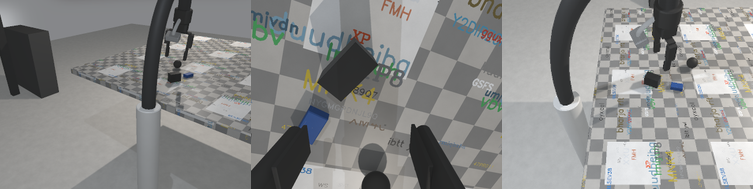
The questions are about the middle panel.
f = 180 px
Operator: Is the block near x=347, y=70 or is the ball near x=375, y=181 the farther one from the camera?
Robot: ball
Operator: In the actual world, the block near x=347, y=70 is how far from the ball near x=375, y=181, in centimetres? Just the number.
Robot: 16.6
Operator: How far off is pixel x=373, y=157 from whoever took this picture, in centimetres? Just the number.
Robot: 26.7
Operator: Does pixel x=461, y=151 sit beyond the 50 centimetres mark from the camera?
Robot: no
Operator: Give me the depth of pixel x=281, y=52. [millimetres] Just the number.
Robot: 190
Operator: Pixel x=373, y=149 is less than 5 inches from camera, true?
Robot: no
